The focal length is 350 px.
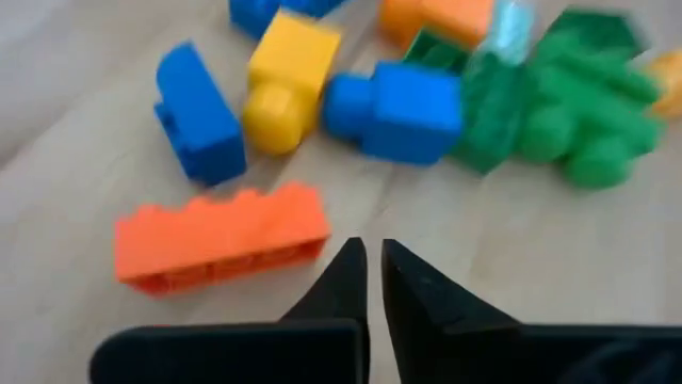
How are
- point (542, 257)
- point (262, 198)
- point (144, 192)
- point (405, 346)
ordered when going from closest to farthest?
point (405, 346) < point (262, 198) < point (144, 192) < point (542, 257)

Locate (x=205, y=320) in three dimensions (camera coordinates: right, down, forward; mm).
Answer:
(-51, 47, 127)

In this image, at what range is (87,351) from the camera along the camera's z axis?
0.382 feet

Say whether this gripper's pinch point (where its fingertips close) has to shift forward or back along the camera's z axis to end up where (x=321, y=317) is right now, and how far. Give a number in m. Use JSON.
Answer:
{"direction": "back", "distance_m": 0.049}

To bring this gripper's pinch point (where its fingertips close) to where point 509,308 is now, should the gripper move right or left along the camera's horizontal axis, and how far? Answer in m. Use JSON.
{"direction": "right", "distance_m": 0.063}

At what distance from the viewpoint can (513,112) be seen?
0.562 feet

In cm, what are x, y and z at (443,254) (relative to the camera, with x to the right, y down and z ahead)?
(4.6, 2.7, 15.6)

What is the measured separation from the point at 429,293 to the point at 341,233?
0.083 m

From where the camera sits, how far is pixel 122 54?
0.167m

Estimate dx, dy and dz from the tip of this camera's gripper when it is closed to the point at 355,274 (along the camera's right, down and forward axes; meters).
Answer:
(-0.008, 0.000, -0.030)

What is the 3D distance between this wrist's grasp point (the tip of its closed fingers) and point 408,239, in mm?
50

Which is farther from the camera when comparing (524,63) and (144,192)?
(524,63)

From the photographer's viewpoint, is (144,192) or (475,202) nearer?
(144,192)

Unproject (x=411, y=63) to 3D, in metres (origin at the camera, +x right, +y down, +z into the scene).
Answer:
(0.035, -0.066, 0.176)

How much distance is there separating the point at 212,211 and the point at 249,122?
4.7cm

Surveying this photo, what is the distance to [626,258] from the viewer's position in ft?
0.568

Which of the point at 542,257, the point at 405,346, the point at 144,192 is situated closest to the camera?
the point at 405,346

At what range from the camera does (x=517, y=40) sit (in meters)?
0.213

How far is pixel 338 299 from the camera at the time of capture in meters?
0.067

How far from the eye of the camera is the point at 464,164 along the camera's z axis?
0.177 metres

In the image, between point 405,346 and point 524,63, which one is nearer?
point 405,346

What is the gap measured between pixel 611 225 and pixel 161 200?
0.722 feet

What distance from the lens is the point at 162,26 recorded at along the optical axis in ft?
0.588

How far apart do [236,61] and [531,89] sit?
15.3 centimetres

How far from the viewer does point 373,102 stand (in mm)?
148

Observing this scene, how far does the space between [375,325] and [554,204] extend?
11.6 cm

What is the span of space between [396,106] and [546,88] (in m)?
0.083
